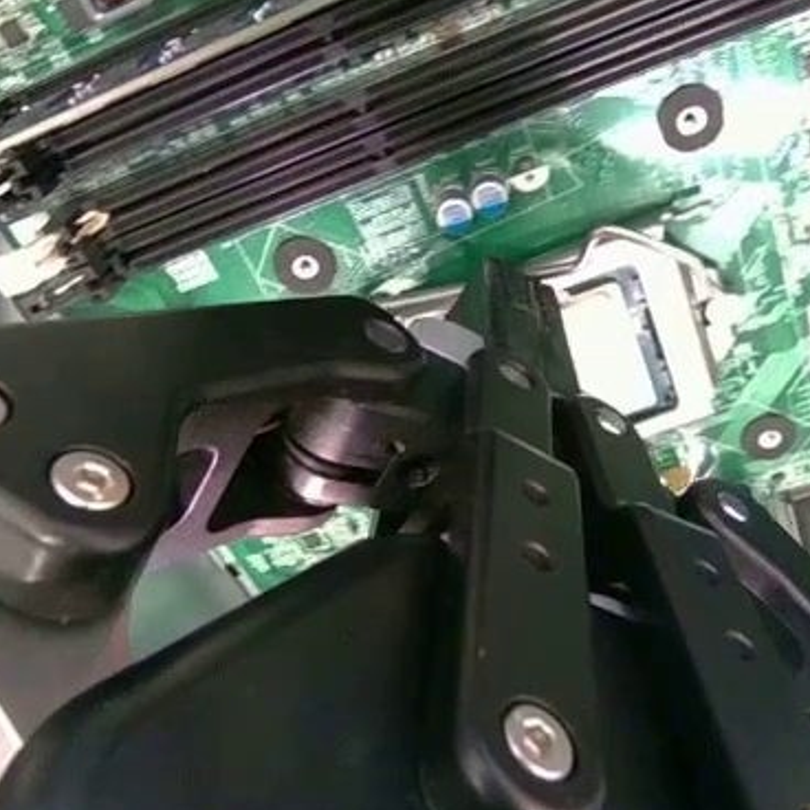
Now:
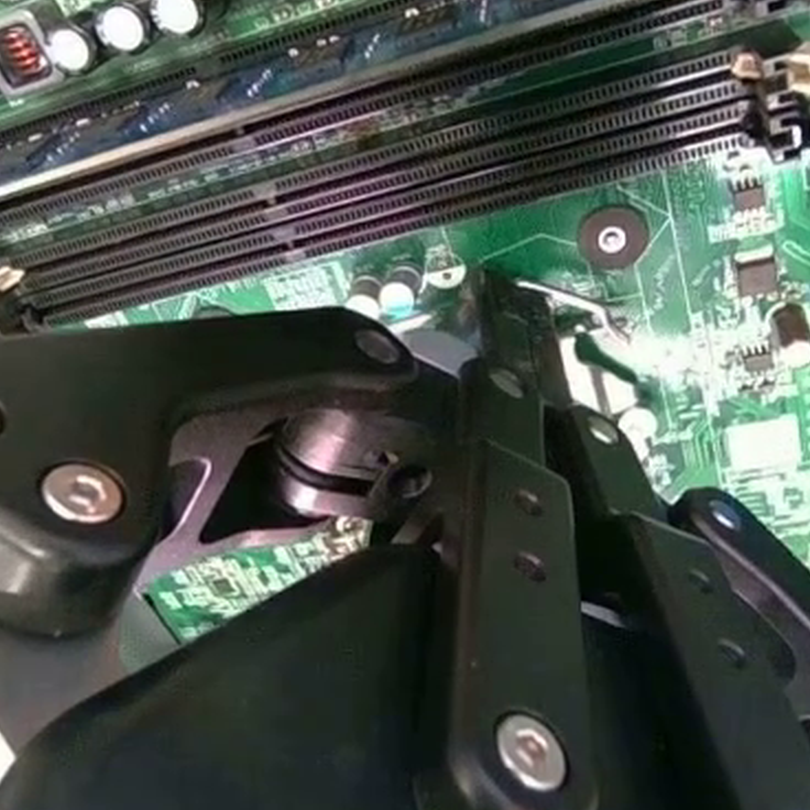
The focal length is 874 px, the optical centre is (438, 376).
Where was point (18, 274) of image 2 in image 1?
[104, 217]
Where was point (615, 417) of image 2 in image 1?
[701, 305]
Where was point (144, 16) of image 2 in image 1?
out of view
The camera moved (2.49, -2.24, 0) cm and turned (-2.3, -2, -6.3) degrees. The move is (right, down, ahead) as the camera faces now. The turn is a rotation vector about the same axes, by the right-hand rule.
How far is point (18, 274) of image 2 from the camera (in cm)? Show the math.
In image 1: (104, 217)
Lens distortion: small
Without the rotation = (104, 217) rotated by (2.3, 2, 6.3) degrees = (157, 149)
Disparity in x = 157 - 18 = 139 px
Pixels from centre = 157 - 438 = -281 px
Depth = (focal length × move right - pixels from centre × move ahead) / disparity = (874 × 2.49 - (-281) × 0) / 139 = (2176.26 - 0) / 139 = 2176.26 / 139 = 15.7 cm
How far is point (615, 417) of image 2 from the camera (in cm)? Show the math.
In image 1: (701, 305)
Lens distortion: small
Without the rotation = (701, 305) rotated by (2.3, 2, 6.3) degrees = (744, 300)
Disparity in x = 744 - 615 = 129 px
Pixels from centre = 744 - 438 = 306 px
Depth = (focal length × move right - pixels from centre × move ahead) / disparity = (874 × 2.49 - 306 × 0) / 129 = (2176.26 - 0) / 129 = 2176.26 / 129 = 16.9 cm
